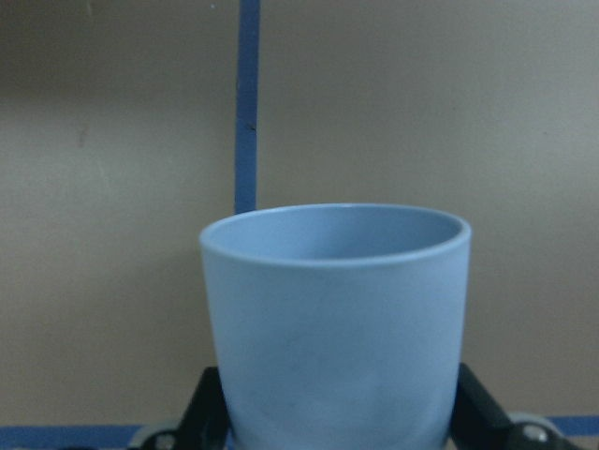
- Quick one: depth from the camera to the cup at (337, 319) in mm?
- 128 mm
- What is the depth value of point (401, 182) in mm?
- 216 mm
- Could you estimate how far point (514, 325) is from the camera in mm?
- 219 mm
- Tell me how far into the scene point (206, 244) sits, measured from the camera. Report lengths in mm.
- 168 mm
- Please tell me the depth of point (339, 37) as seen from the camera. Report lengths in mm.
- 216 mm
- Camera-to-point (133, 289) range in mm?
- 195 mm
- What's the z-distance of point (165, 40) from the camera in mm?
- 205 mm
